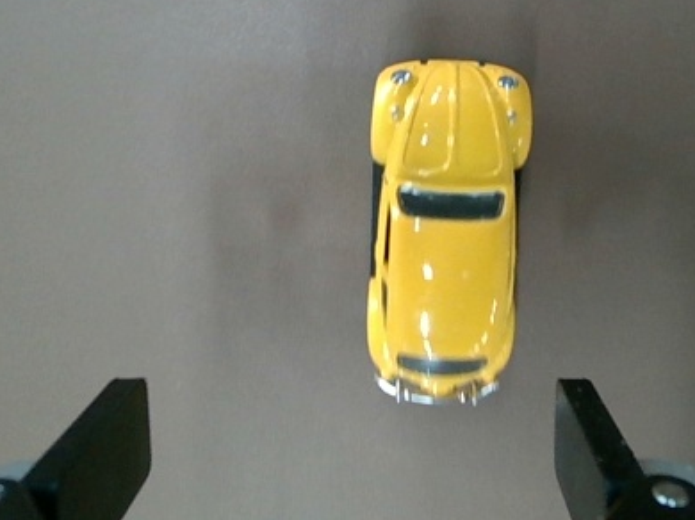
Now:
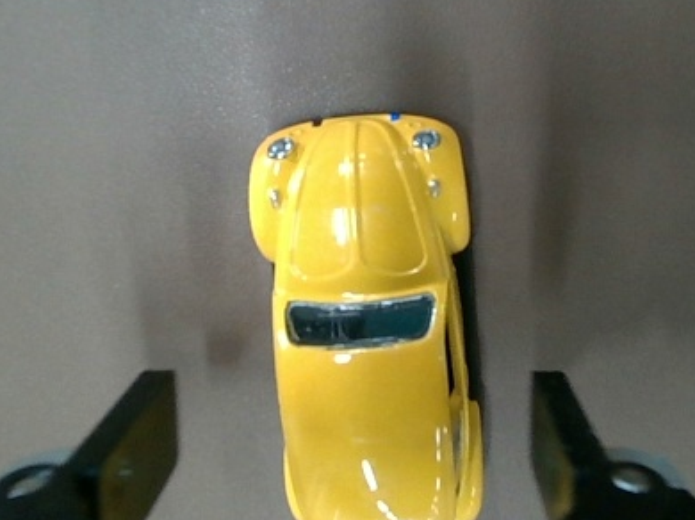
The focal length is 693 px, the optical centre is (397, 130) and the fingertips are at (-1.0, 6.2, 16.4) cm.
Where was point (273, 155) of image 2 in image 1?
[395, 81]
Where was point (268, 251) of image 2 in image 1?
[381, 148]
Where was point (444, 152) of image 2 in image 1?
[519, 93]
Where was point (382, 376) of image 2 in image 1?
[463, 244]
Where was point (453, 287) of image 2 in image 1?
[513, 189]
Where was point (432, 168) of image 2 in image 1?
[510, 103]
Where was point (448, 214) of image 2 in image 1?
[516, 138]
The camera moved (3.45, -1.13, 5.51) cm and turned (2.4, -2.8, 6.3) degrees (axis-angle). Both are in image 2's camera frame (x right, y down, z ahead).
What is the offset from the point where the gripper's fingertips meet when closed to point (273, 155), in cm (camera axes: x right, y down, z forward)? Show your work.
Same point in image 1: (395, 81)
Lens distortion: small
With the camera's turn undone = (395, 81) rotated by (-2.4, 2.8, -6.3) degrees = (425, 109)
Parallax in x = 425 - 273 = 152 px
Pixels from centre = 425 - 397 = 28 px
Depth = (focal length · move right - pixels from centre · move ahead) / parallax = (693 · 3.45 - 28 · 5.51) / 152 = (2390.85 - 154.28) / 152 = 2236.57 / 152 = 14.7 cm
Right of the camera = (x - centre x) · depth / focal length = (273 - 397) · 14.7 / 693 = -2.6 cm
Down from the camera = (y - centre y) · depth / focal length = (155 - 130) · 14.7 / 693 = 0.5 cm
From the fingertips = (right, down, depth) - fingertips = (-2.6, 0.5, 14.7) - (-1.0, 6.2, 16.4) = (-1.6, -5.7, -1.7) cm
Is that point where the fingertips would close? no
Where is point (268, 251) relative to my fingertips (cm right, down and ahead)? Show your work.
Same point in image 1: (381, 148)
Lens distortion: small
With the camera's turn undone = (381, 148) rotated by (-2.4, 2.8, -6.3) degrees = (418, 177)
Parallax in x = 418 - 268 = 150 px
Pixels from centre = 418 - 397 = 21 px
Depth = (focal length · move right - pixels from centre · move ahead) / parallax = (693 · 3.45 - 21 · 5.51) / 150 = (2390.85 - 115.71) / 150 = 2275.14 / 150 = 15.2 cm
Right of the camera = (x - centre x) · depth / focal length = (268 - 397) · 15.2 / 693 = -2.8 cm
Down from the camera = (y - centre y) · depth / focal length = (251 - 130) · 15.2 / 693 = 2.7 cm
From the fingertips = (right, down, depth) - fingertips = (-2.8, 2.7, 15.2) - (-1.0, 6.2, 16.4) = (-1.8, -3.5, -1.2) cm
Is that point where the fingertips would close? no
